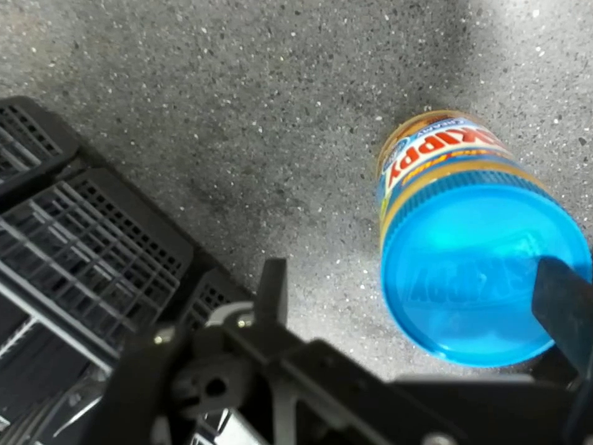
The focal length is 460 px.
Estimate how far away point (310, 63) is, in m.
0.258
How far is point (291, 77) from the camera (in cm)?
26.3
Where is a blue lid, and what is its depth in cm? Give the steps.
Location: (472, 235)
Edge pixels: (430, 352), (531, 184)
Size in the image = √((531 - 430)² + (352 - 184)²) = 196 px
Physical size ≈ 6.8 cm
Distance = focal length · physical size / size in the image = 460 · 6.8 / 196 = 16.0 cm
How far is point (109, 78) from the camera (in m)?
0.271
